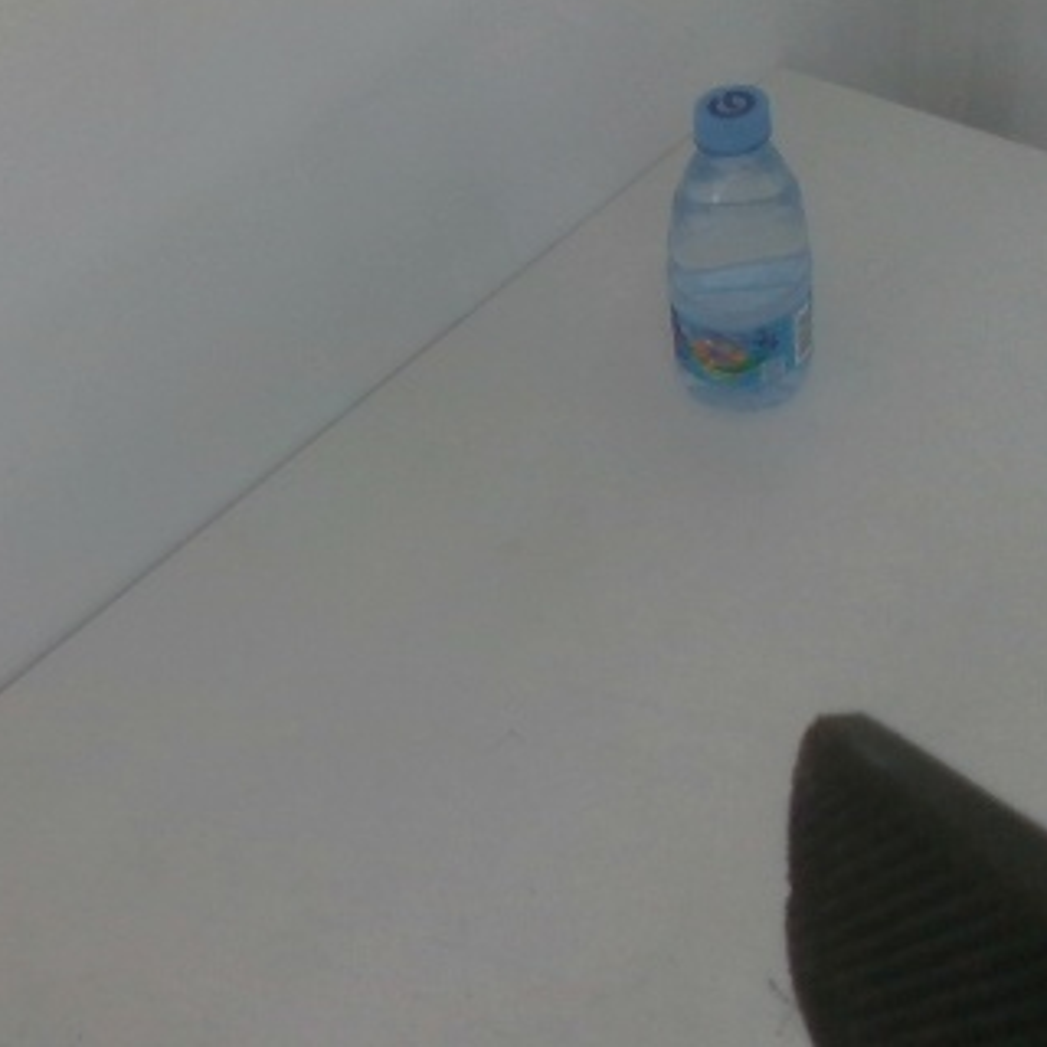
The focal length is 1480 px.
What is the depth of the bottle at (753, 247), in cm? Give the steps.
True span ≈ 6.1 cm
Endpoints: (669, 247), (806, 247)
Span in pixels = 806 - 669 = 137 px
Depth = focal length * true span / span in pixels = 1480 * 6.1 / 137 = 65.9 cm
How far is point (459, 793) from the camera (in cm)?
63.2
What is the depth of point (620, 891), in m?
0.58
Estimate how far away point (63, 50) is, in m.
0.59
